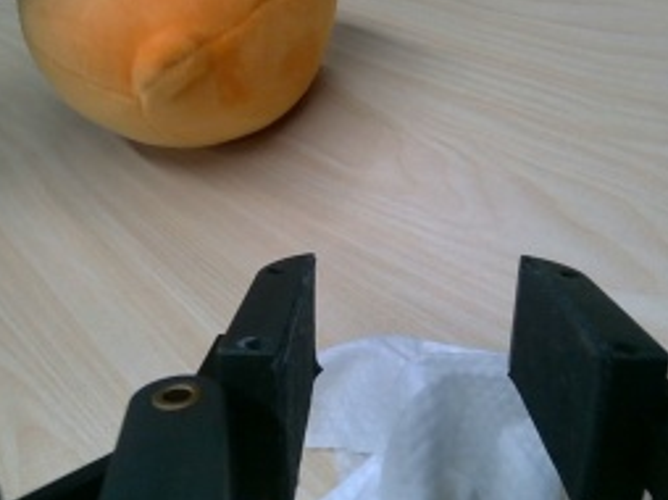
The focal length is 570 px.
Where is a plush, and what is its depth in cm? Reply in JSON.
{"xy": [185, 43], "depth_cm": 20.4}
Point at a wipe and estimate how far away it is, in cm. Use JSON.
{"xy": [422, 467], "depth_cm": 12.7}
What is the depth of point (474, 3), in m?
0.295
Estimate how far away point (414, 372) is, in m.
0.148
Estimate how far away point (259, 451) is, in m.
0.075
